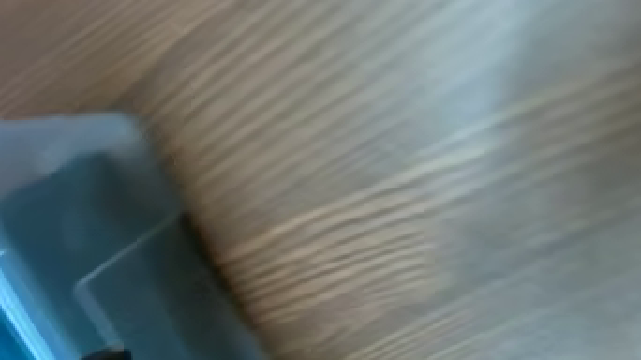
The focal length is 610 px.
Taking depth into account, the container at (180, 334) and point (497, 263) are 17 centimetres apart.
Comparing how far point (139, 81) and point (360, 74) are from the camera, the nearer is point (360, 74).
The estimated distance from point (117, 340) to point (360, 74) is 17 centimetres.
The estimated depth of the container at (180, 334) from the camera is 34 centimetres.
Relative to the camera, point (117, 340) sits at a depth of 30 centimetres.
Relative to the camera, point (497, 263) sits at a depth of 32 centimetres.
